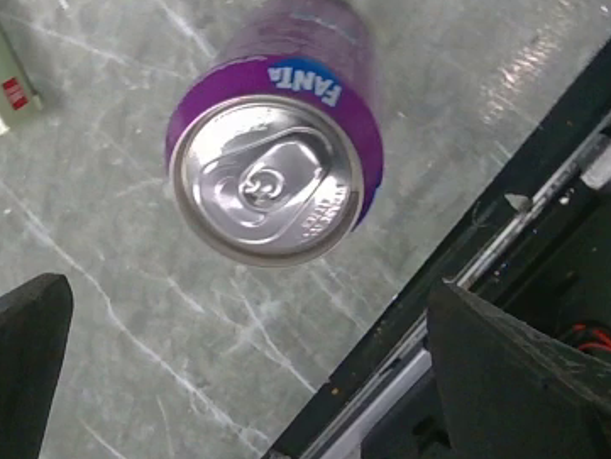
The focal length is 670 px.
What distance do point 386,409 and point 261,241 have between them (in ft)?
0.705

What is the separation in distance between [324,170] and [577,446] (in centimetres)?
11.0

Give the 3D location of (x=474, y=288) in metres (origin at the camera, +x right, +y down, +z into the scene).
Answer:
(0.082, 0.029, 0.334)

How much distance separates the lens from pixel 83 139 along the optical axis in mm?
307

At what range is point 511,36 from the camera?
271 mm

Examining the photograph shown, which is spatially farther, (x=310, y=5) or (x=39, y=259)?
(x=39, y=259)

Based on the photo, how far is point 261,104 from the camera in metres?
0.175

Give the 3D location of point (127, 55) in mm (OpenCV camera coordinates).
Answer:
(-78, -77, 285)

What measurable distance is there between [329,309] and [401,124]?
10.6 centimetres

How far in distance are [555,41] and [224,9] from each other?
0.443ft

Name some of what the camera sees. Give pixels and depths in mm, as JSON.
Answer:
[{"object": "purple Fanta can", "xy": [271, 139], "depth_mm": 178}]

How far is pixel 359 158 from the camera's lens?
0.180m

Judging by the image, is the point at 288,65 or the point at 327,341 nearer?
the point at 288,65

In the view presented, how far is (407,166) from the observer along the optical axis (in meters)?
0.302

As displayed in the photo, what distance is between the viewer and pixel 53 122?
11.98 inches

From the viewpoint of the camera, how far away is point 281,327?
0.354 m

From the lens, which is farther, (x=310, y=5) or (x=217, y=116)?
(x=310, y=5)

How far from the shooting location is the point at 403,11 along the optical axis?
0.268m
